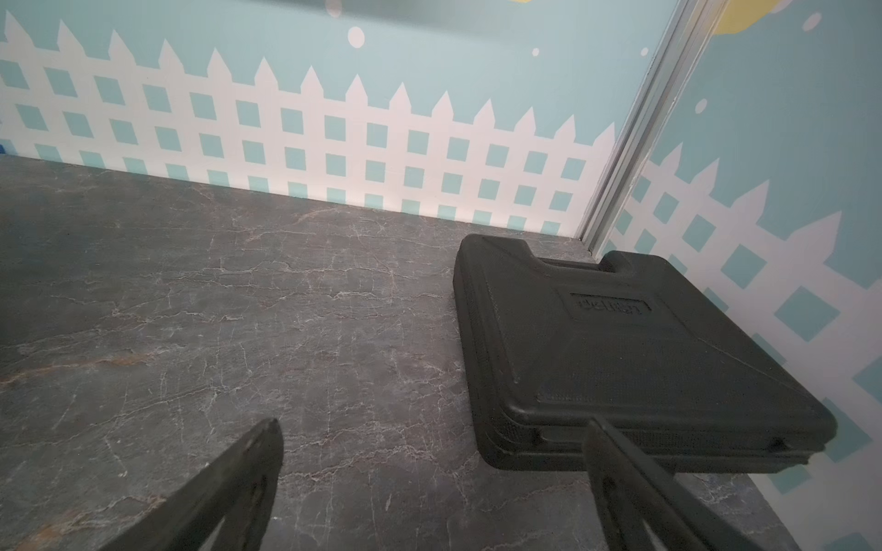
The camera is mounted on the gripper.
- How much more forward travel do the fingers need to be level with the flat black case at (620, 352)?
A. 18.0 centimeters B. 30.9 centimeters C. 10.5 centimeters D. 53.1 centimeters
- C.
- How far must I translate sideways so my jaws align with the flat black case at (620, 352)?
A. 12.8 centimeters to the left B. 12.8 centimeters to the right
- B.
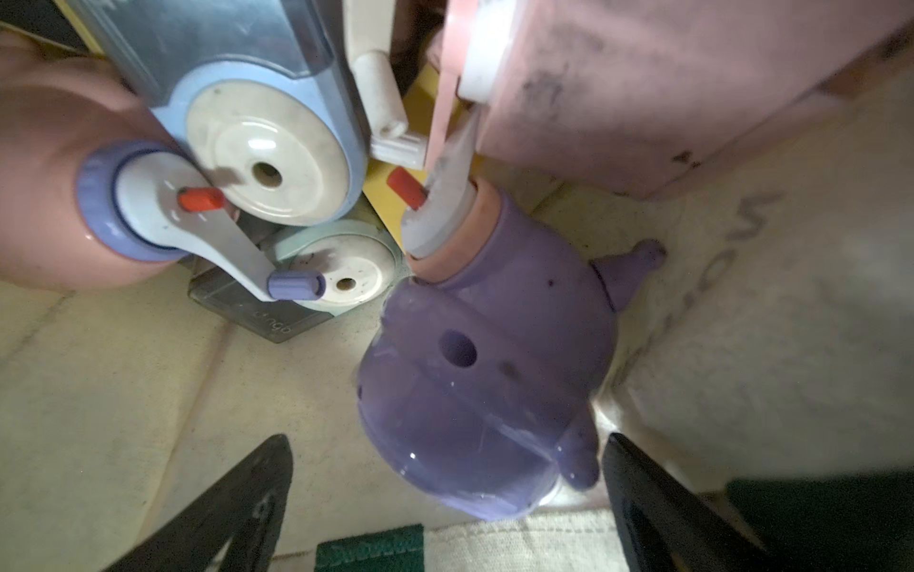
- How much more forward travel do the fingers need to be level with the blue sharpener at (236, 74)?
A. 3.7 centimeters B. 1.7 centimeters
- A.
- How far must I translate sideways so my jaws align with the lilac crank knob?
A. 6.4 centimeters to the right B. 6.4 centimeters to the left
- B.
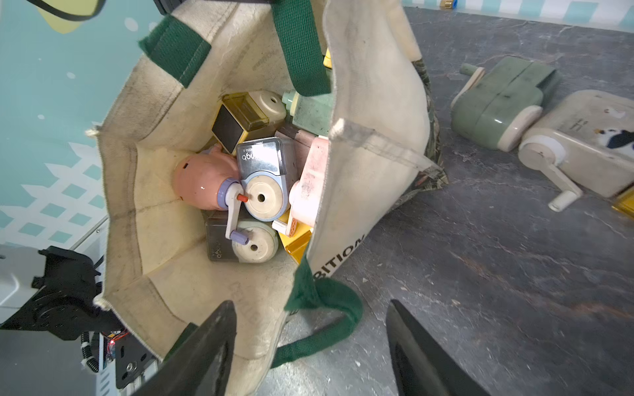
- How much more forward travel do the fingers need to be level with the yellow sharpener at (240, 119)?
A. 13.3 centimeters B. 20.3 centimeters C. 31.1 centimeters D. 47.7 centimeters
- B.
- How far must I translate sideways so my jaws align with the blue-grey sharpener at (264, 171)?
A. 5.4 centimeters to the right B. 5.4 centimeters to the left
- B.
